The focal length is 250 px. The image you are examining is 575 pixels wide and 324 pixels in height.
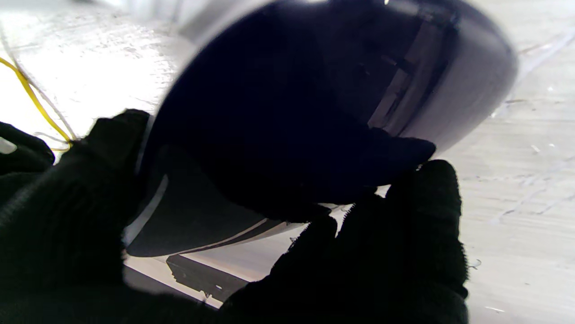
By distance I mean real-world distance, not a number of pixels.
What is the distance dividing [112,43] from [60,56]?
59 millimetres

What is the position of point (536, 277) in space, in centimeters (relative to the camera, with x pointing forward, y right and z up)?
(19.7, 20.5, -9.3)

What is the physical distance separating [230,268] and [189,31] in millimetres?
425

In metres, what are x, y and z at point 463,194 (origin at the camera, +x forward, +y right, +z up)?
(0.154, 0.112, -0.019)

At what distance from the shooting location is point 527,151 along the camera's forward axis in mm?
122

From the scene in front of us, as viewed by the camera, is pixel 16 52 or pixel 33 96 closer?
pixel 16 52

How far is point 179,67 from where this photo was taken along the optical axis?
148mm

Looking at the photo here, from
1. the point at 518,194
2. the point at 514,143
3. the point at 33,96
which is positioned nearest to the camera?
the point at 514,143

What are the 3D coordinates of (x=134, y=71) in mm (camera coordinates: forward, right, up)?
(160, -100, 61)

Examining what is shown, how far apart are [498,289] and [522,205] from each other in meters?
0.13

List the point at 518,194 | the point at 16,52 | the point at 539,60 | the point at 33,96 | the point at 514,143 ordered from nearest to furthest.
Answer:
the point at 539,60
the point at 514,143
the point at 518,194
the point at 16,52
the point at 33,96

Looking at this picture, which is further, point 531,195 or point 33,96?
point 33,96

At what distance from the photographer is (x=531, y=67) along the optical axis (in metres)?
0.10

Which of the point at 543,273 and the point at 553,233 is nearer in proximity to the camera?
the point at 553,233

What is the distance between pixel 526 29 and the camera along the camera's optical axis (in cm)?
8.7

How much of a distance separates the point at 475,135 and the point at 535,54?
0.04 metres

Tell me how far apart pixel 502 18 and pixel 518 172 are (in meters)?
0.09

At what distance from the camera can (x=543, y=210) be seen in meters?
0.14

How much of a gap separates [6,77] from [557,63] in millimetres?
377

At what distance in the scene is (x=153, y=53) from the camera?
0.14 metres

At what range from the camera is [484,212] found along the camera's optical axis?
0.16m

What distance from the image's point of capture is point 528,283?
20.7 cm

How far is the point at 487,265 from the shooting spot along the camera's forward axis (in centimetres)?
20.4
